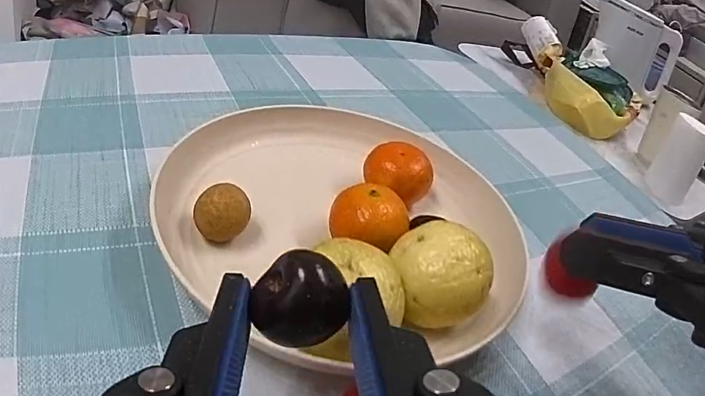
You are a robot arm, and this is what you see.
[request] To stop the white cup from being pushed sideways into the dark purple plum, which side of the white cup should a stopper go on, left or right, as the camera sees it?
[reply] left
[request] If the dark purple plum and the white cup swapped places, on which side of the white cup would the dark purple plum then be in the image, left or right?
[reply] right
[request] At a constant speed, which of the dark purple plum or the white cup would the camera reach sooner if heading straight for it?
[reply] the dark purple plum
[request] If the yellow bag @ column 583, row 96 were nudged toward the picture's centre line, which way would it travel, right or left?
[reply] left
